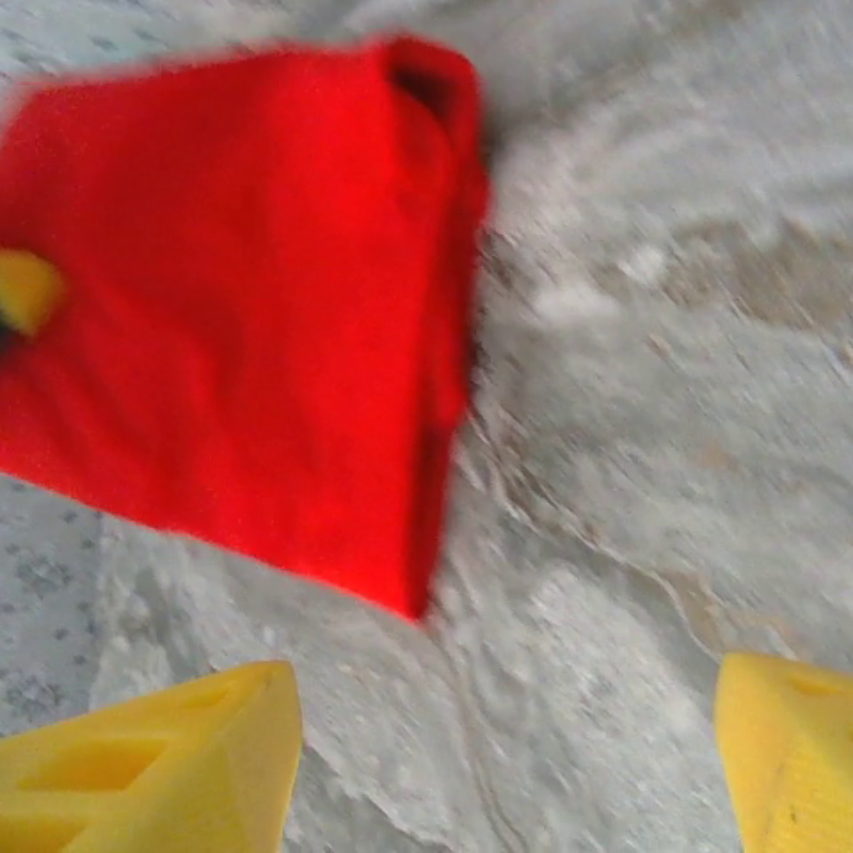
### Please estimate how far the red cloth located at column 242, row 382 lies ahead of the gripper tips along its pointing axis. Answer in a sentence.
The gripper's remaining advance to be level with the red cloth located at column 242, row 382 is 0.213 meters.

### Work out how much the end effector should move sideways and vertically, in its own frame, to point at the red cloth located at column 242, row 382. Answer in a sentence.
To line the gripper up with the red cloth located at column 242, row 382 in its own frame, it should move 0.113 meters left and 0.040 meters down.

